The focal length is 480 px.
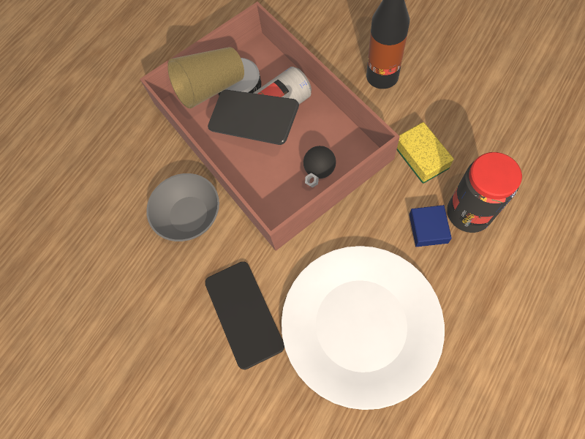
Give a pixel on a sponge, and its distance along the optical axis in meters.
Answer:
[423, 152], 0.793 meters

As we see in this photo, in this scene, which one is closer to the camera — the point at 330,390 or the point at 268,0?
the point at 330,390

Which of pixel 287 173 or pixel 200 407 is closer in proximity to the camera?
pixel 200 407

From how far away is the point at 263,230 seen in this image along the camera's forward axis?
2.435 ft

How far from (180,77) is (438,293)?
55.9cm

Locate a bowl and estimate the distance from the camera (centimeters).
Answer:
(183,207), 82.5 centimeters

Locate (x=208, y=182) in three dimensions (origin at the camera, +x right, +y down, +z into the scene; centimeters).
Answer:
(-13.9, -6.2, 80.1)

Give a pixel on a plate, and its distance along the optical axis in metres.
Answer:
(363, 328), 0.728 metres

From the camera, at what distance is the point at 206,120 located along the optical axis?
0.887 metres

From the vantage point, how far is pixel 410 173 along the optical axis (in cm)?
82.0

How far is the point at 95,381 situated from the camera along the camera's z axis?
73.4 centimetres

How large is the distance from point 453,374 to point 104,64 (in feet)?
2.792

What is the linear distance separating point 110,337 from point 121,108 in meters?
0.429

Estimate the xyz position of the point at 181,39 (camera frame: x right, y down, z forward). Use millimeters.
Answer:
(-222, -360, 966)

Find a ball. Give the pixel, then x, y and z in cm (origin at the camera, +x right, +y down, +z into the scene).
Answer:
(319, 162), at (4.4, -9.3, 78.0)

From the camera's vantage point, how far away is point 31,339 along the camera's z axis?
0.766 m

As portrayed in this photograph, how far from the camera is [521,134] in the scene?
830 mm

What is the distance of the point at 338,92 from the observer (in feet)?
2.733

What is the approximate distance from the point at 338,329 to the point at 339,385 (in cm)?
8.1

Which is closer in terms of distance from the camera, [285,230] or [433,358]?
[433,358]

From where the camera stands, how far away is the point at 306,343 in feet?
2.361
